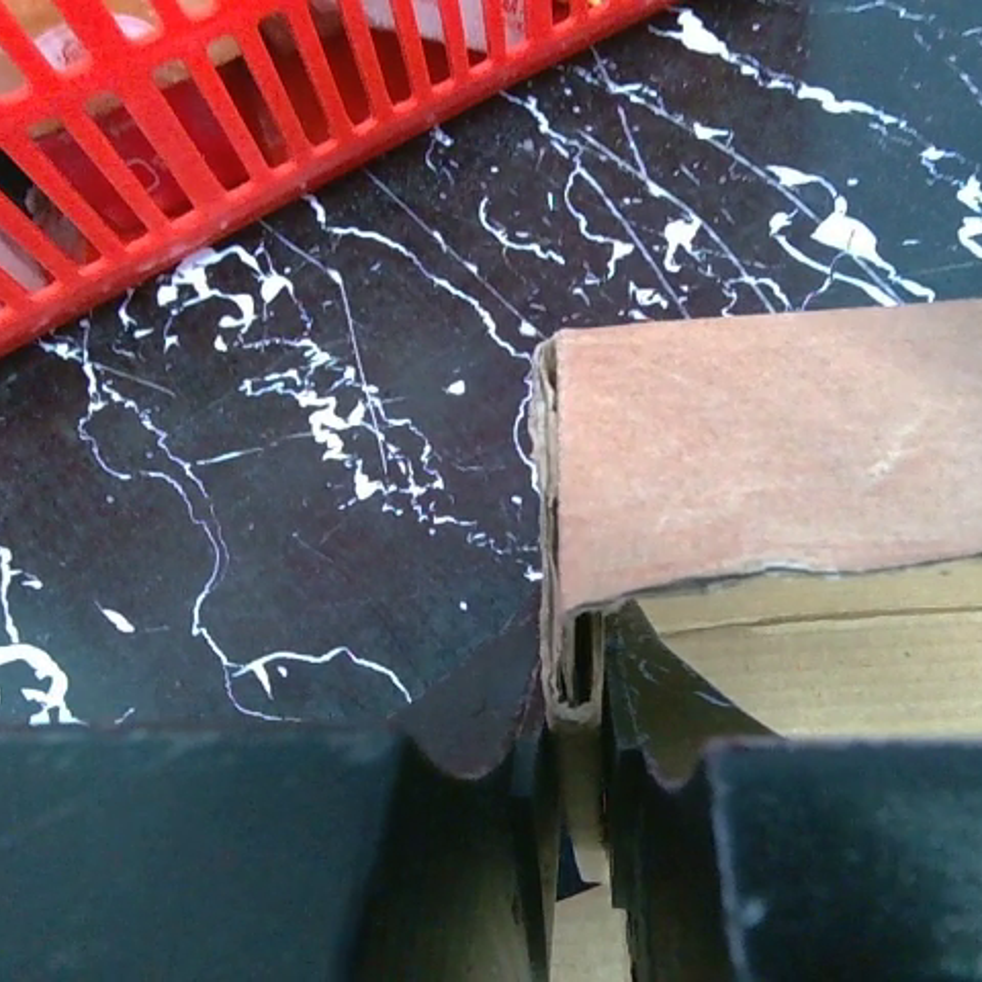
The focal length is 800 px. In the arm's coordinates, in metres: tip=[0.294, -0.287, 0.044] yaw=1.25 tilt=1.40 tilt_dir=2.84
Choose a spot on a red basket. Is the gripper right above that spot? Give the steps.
Red basket: at (113, 134)
Spot straight below the gripper: (581, 601)
Error right in the image ≈ -0.129 m
Error up in the image ≈ 0.135 m
Image right, in the arm's axes = (cos(yaw), sin(yaw)) = (cos(1.25), sin(1.25)) = (0.315, 0.949)
Image up, in the arm's axes = (-sin(yaw), cos(yaw)) = (-0.949, 0.315)
Move = error right * image right + error up * image up = -0.129 * (0.315, 0.949) + 0.135 * (-0.949, 0.315) = (-0.169, -0.080) m
New position = tip + move = (0.294, -0.287) + (-0.169, -0.080) = (0.125, -0.367) m
Length of the move = sqrt((-0.169)^2 + (-0.080)^2) = 0.187 m
Lined up (within 0.02 m)? 0.187 >= 0.02, so no
